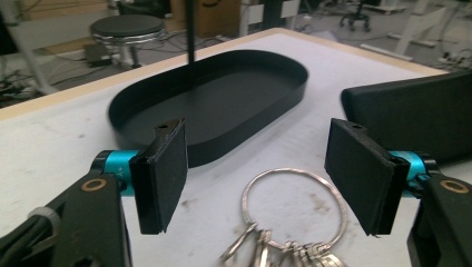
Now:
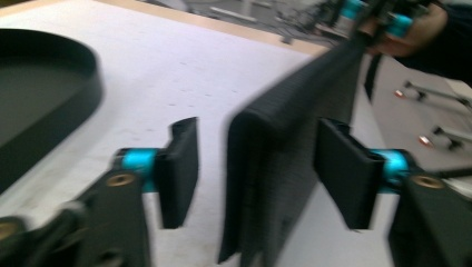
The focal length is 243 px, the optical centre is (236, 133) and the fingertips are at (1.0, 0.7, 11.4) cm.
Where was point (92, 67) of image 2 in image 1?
[305, 78]
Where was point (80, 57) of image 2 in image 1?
[295, 71]
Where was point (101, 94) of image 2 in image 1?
[305, 94]
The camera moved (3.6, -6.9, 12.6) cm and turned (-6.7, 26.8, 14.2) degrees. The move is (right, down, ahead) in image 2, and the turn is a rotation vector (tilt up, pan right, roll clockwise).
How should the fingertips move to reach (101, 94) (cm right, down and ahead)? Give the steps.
Same point in image 1: (305, 94)
Lens distortion: small
With the camera's turn undone = (305, 94) rotated by (6.7, -26.8, -14.2) degrees = (175, 63)
Parallax in x = 175 - 101 = 74 px
Pixels from centre = 175 - 236 = -61 px
Depth = (focal length * move right - pixels from centre * move ahead) / parallax = (243 * 3.6 - (-61) * 12.6) / 74 = (874.8 - (-768.6)) / 74 = 1643.4 / 74 = 22.2 cm
Right of the camera = (x - centre x) * depth / focal length = (101 - 236) * 22.2 / 243 = -12.3 cm
Down from the camera = (y - centre y) * depth / focal length = (94 - 133) * 22.2 / 243 = -3.6 cm
Offset = (right, down, depth) - fingertips = (-12.3, -3.6, 22.2) - (1.0, 0.7, 11.4) = (-13.3, -4.3, 10.8) cm
Between the fingers? no
